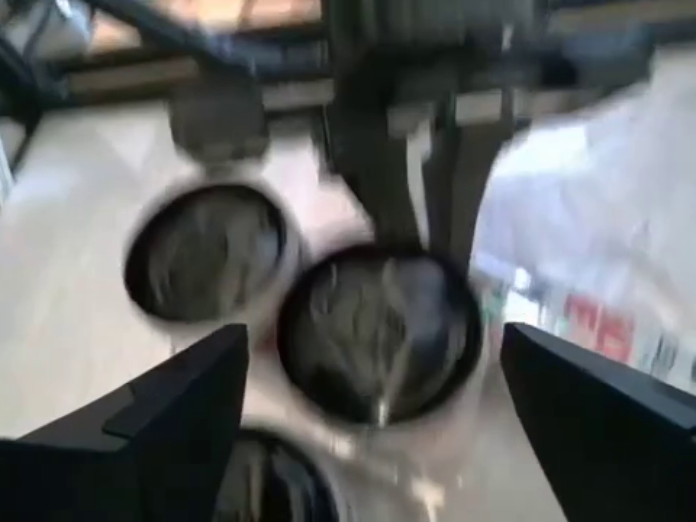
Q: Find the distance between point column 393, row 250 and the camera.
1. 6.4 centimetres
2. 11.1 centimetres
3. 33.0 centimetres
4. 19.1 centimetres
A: 4
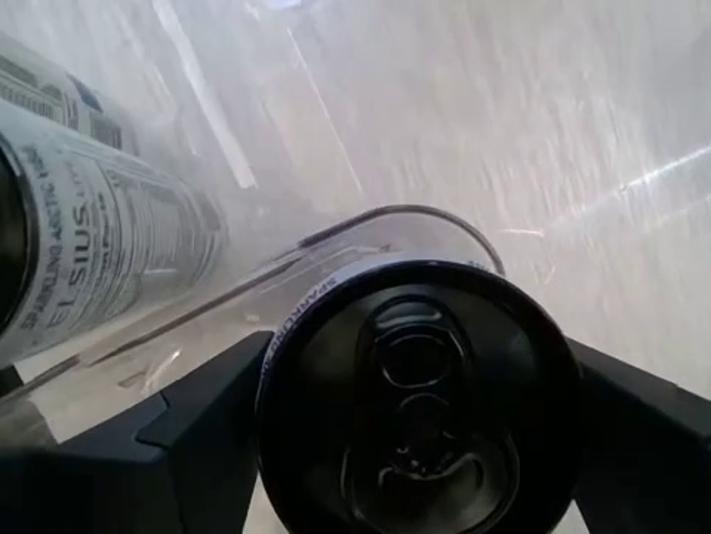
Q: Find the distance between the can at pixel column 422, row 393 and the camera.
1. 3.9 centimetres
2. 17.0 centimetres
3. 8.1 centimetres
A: 3
